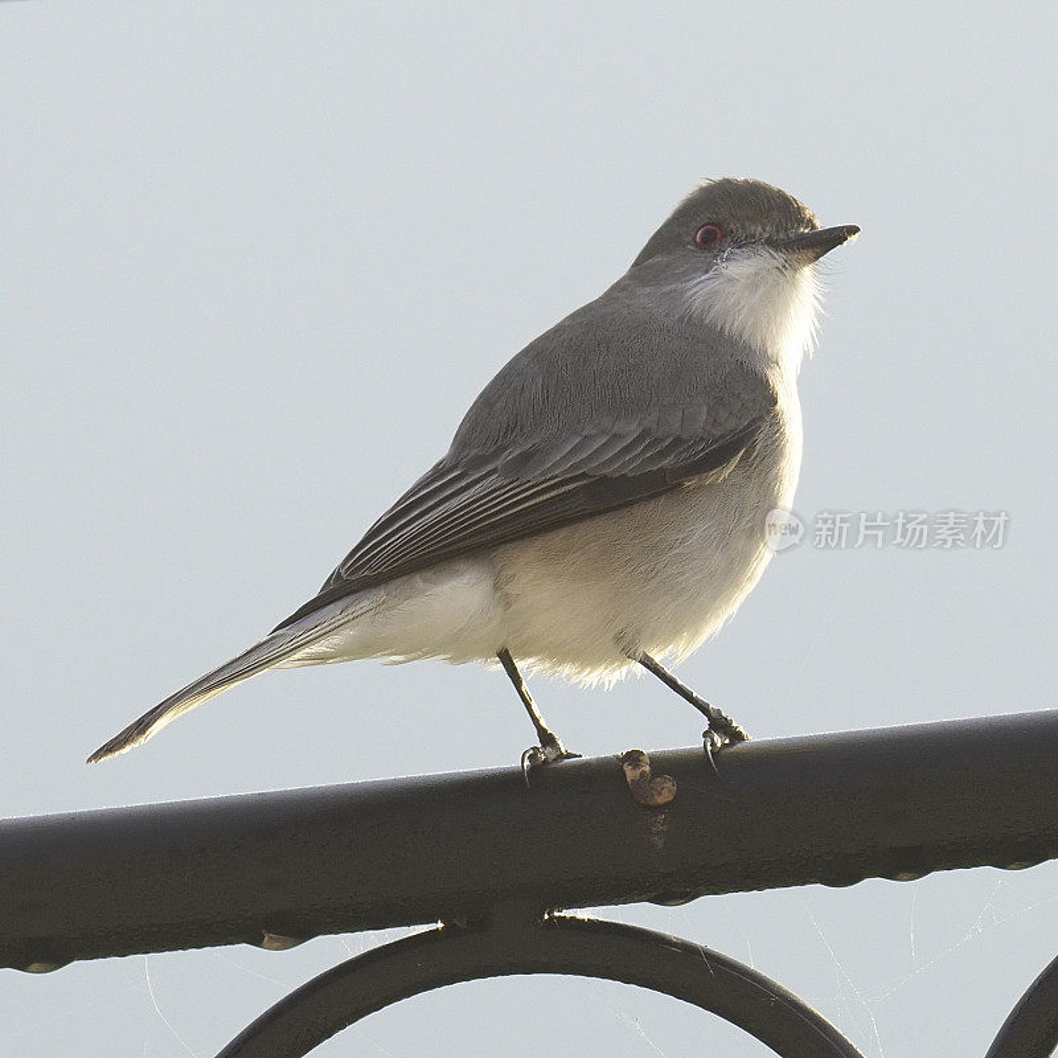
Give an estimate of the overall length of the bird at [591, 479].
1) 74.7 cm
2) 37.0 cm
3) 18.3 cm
3)

